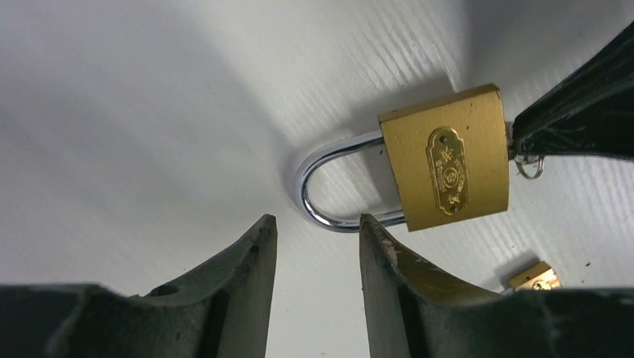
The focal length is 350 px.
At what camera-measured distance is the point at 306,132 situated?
0.555 feet

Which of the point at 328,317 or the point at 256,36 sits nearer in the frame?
the point at 256,36

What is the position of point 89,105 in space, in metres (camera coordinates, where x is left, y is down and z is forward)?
(0.101, -0.033, 0.155)

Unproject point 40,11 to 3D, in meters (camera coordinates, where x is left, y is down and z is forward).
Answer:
(0.111, -0.067, 0.140)

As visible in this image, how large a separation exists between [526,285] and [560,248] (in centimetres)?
3.2

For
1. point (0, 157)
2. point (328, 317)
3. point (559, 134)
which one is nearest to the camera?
point (559, 134)

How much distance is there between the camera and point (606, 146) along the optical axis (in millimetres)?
133

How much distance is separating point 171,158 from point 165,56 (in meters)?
0.047

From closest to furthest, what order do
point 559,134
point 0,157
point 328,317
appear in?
point 559,134
point 0,157
point 328,317

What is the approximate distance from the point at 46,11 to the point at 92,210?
90 millimetres

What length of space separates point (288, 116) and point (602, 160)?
0.581 ft

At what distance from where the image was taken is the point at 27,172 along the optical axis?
16.4cm

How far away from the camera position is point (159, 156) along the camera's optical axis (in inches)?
6.57

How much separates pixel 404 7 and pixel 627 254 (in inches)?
8.45

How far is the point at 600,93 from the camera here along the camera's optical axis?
0.381ft

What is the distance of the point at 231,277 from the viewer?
0.267 ft

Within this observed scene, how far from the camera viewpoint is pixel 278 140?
0.170 meters

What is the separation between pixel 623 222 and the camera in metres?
0.210

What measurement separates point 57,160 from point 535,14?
9.14 inches

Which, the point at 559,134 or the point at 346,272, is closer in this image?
the point at 559,134

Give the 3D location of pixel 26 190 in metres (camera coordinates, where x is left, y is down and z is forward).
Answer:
(0.139, 0.006, 0.167)

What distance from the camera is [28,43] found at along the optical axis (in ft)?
0.471

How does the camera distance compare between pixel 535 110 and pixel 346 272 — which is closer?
pixel 535 110
